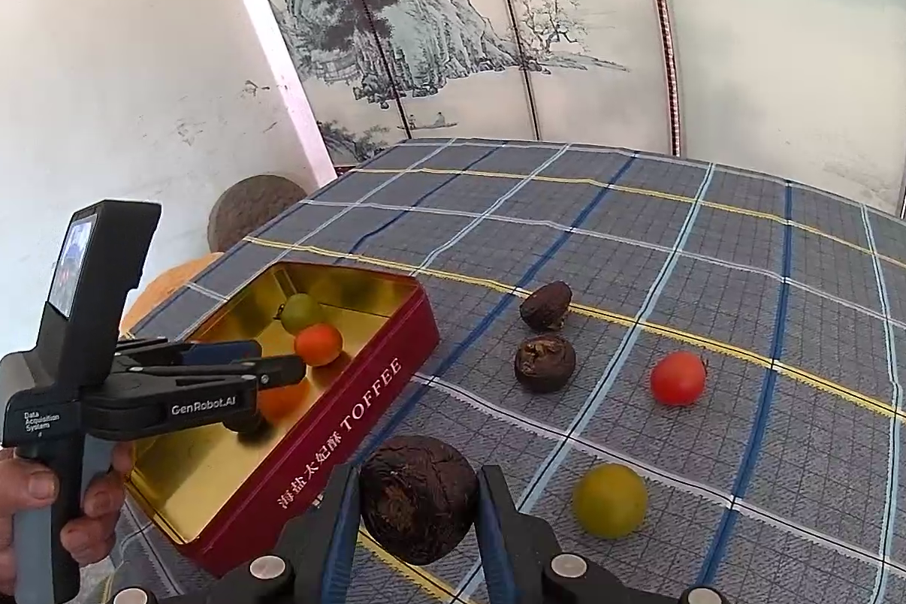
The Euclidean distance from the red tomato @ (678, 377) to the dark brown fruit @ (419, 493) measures 0.19 m.
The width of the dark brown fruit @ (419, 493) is 0.03 m.
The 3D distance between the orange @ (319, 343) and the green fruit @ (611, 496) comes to 0.23 m.
